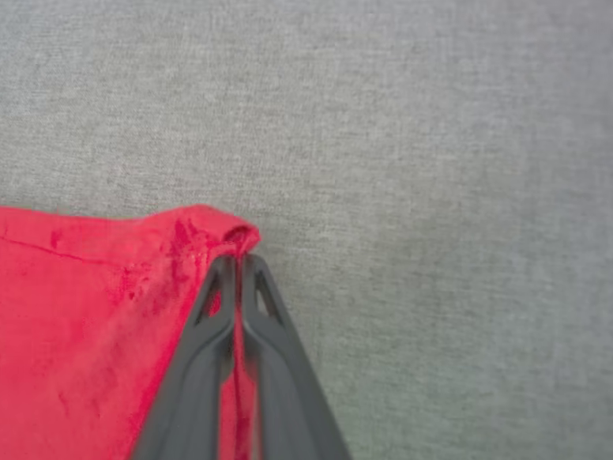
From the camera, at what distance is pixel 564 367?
0.139m

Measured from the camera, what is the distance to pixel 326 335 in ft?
0.457

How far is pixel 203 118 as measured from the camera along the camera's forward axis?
16.4 centimetres

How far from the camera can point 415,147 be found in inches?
6.30

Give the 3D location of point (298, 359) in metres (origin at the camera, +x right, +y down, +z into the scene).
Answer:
(-0.002, 0.024, 0.072)

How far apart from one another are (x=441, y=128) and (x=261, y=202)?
7.6 centimetres

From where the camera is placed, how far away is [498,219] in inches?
5.99

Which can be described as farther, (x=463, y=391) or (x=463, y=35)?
(x=463, y=35)

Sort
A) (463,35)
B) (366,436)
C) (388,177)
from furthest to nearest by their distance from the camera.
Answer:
(463,35) → (388,177) → (366,436)

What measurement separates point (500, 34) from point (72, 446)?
9.13 inches

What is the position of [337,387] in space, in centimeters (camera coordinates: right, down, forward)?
(1.0, 5.4, 13.5)

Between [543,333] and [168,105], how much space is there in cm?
16.9

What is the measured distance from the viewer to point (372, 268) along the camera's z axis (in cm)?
14.6

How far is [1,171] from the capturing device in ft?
0.519

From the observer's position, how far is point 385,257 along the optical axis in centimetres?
14.7

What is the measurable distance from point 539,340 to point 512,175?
0.059m

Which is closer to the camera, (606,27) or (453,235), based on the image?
(453,235)

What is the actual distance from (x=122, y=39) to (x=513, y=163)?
182 mm

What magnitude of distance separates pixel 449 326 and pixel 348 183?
6.2 centimetres

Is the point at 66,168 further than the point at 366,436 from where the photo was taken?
Yes

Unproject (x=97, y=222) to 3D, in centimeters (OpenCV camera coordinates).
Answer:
(-8.6, -0.4, 14.6)

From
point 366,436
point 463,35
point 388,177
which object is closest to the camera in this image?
point 366,436

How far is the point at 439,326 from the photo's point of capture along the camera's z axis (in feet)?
0.463
